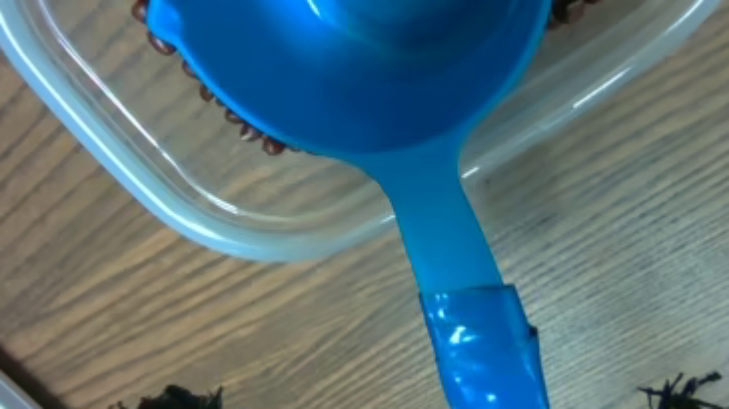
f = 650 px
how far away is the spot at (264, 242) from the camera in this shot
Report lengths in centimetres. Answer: 16.5 cm.
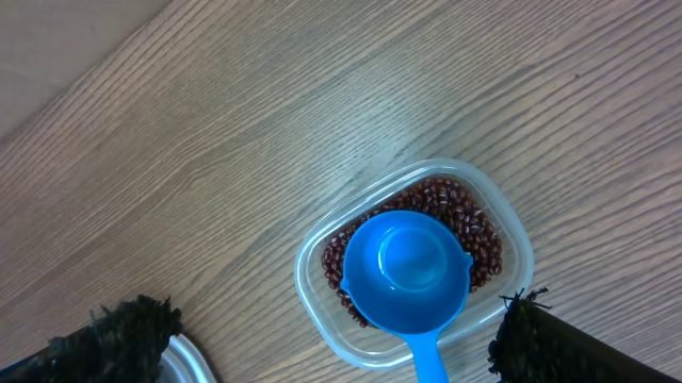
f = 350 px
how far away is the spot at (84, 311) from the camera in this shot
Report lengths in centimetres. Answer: 38.2 cm.
